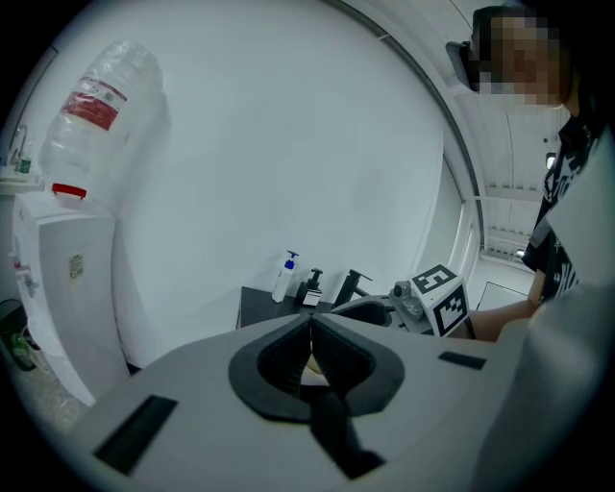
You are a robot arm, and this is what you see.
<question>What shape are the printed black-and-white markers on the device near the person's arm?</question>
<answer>The markers are square.</answer>
<question>What's the depth to the faucet seen at x=351, y=285?</question>
<answer>567mm</answer>
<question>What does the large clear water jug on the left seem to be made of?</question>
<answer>It seems to be made of clear plastic.</answer>
<question>Which of pixel x=333, y=176 or pixel x=429, y=216 is the shorter distance from the camera?</question>
<answer>pixel x=333, y=176</answer>
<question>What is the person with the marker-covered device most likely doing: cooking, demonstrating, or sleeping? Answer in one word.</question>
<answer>Demonstrating</answer>
